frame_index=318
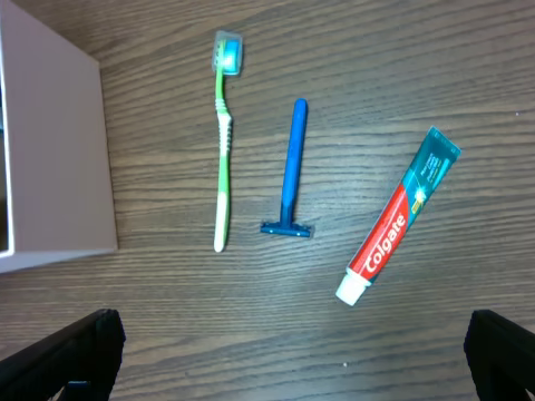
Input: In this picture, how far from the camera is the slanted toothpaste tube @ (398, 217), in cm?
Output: 26.1cm.
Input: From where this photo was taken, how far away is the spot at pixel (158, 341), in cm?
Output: 31.3cm.
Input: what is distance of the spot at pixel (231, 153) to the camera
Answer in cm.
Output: 31.7cm.
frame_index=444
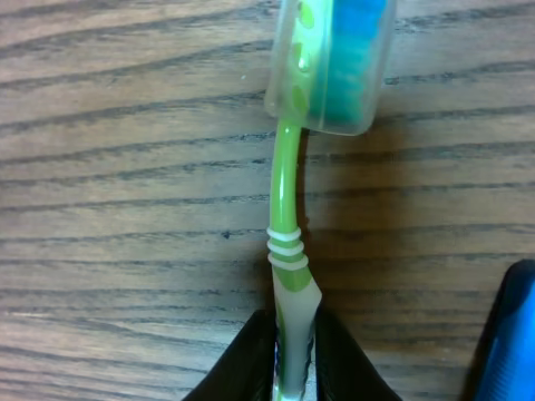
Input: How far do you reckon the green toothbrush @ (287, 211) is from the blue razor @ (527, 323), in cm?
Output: 6.0cm.
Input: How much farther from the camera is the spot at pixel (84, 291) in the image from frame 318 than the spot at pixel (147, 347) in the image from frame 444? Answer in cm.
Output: 22.8cm.
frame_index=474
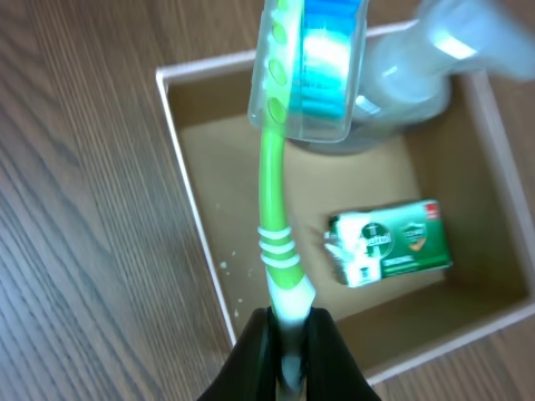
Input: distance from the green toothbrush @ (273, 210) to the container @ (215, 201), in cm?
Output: 20.1cm.
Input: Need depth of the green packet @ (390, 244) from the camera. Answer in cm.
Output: 27.1cm.
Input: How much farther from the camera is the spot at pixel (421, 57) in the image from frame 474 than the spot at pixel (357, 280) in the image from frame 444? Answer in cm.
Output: 6.0cm.
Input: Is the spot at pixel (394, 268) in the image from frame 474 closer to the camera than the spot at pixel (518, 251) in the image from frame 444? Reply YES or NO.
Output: NO.
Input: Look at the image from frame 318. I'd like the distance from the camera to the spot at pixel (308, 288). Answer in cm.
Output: 28.8cm.
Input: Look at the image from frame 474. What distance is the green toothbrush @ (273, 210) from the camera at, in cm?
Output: 8.8cm.
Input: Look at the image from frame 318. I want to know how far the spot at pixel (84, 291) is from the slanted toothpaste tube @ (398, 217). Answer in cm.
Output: 28.0cm.
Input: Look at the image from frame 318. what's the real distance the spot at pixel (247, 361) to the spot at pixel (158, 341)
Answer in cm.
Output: 8.0cm.
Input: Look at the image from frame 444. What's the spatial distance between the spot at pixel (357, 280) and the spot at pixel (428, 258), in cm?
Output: 1.9cm.
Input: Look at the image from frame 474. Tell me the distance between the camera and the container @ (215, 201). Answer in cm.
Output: 28.5cm.
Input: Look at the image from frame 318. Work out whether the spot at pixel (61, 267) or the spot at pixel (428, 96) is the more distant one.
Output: The spot at pixel (61, 267).
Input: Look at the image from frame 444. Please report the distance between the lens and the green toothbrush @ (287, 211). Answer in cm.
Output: 8.9cm.
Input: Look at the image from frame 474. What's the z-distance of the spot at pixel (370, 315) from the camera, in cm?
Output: 28.2cm.
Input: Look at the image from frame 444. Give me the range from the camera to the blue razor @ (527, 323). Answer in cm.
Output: 7.8cm.
